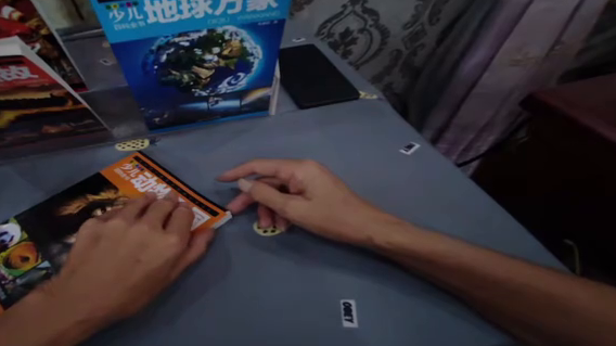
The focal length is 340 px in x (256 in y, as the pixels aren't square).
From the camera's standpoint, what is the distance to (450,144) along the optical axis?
1112mm

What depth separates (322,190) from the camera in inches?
10.45

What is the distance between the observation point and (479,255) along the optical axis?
26.7 centimetres

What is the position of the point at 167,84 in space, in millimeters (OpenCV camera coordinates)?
(-134, -114, 307)

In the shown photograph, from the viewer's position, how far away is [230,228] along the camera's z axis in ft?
1.00

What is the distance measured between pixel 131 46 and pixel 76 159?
186 millimetres

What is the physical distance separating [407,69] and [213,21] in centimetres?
79.4

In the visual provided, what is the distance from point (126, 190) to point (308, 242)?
184 millimetres

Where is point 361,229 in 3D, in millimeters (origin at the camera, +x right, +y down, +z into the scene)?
(32, 52, 257)

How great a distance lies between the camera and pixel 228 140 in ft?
1.23

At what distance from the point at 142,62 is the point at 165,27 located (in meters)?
0.05

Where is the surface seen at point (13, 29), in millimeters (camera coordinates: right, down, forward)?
(-235, -156, 220)

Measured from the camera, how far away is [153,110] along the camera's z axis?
33.2 centimetres

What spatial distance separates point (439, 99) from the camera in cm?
100.8

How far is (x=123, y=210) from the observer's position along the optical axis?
232mm

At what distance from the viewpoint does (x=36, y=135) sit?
307 mm
